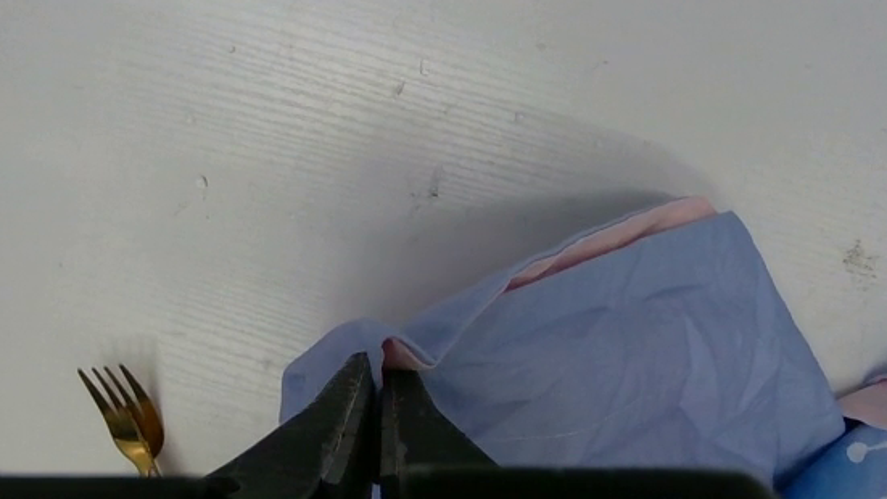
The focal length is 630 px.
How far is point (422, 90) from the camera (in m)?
0.253
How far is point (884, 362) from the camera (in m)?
0.283
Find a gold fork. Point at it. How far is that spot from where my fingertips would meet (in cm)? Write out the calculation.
Where the fingertips would meet: at (382, 368), depth ≈ 14.9 cm
Gold fork: at (131, 416), depth ≈ 28.0 cm
Ahead = object depth − fingertip depth = 28.0 − 14.9 = 13.1 cm
Right of the fingertips ≈ -11.7 cm
Down from the fingertips ≈ 3.6 cm
Straight-line distance = √(ahead² + right² + down²) = √(13.1² + (-11.7)² + 3.6²) = 17.9 cm
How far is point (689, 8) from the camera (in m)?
0.248
